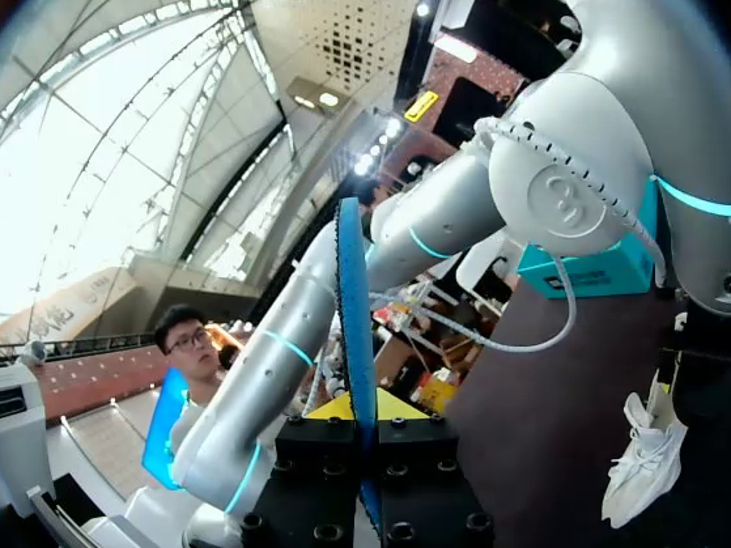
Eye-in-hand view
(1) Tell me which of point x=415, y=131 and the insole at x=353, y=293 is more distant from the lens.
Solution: point x=415, y=131
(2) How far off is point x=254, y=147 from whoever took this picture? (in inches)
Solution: approx. 207.0in
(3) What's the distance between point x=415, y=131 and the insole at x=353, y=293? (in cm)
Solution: approx. 680.6cm
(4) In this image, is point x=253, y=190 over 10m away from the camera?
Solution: no
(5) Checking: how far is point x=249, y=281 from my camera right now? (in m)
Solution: approx. 6.756m
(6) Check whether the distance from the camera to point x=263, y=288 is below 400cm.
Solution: no
